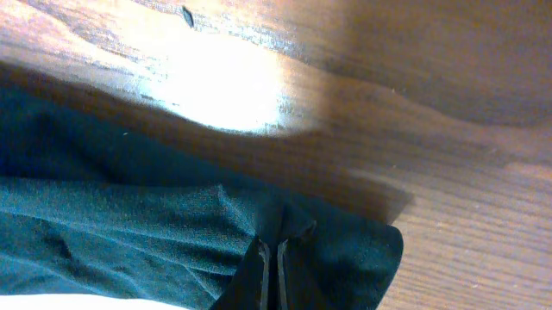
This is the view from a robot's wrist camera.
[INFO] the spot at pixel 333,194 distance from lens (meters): 0.116
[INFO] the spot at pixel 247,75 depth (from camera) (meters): 0.101
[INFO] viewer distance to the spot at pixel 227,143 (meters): 0.113
